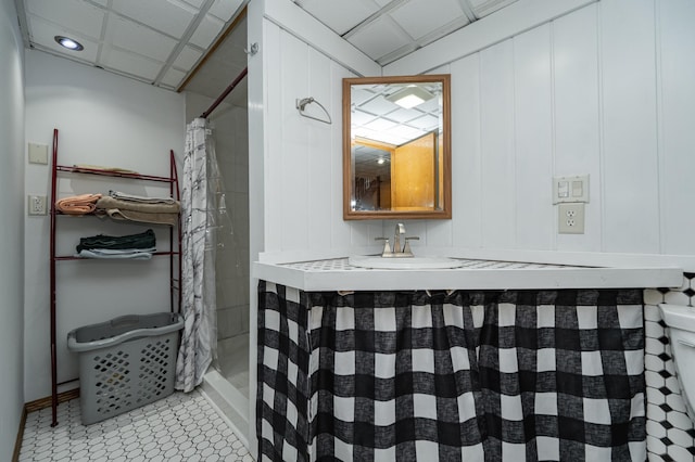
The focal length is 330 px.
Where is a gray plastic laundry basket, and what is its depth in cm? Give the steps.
Pixel: (125, 362)
Opposite edges: (79, 402), (180, 316)
Apparent size = √((180 − 79)² + (402 − 316)²) = 133 px
Real size ≈ 68.5 cm
Distance from the camera = focal length × real size ÷ apparent size = 330 × 68.5 ÷ 133 = 170.0 cm
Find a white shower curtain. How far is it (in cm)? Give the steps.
Pixel: (199, 255)
Opposite edges: (190, 389), (201, 118)
Apparent size = √((201 − 190)² + (389 − 118)²) = 271 px
Real size ≈ 158.8 cm
Distance from the camera = focal length × real size ÷ apparent size = 330 × 158.8 ÷ 271 = 193.4 cm
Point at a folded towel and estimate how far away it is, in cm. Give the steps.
Pixel: (137, 206)
Opposite edges: (97, 203), (179, 209)
Apparent size = √((179 − 97)² + (209 − 203)²) = 82 px
Real size ≈ 44.5 cm
Distance from the camera = focal length × real size ÷ apparent size = 330 × 44.5 ÷ 82 = 179.1 cm
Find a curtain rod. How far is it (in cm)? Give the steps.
Pixel: (226, 92)
Opposite edges: (202, 117), (248, 67)
Apparent size = √((248 − 202)² + (117 − 67)²) = 68 px
Real size ≈ 35.6 cm
Distance from the camera = focal length × real size ÷ apparent size = 330 × 35.6 ÷ 68 = 172.8 cm
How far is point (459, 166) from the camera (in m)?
1.574
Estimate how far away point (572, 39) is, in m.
1.278
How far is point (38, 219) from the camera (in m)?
1.768
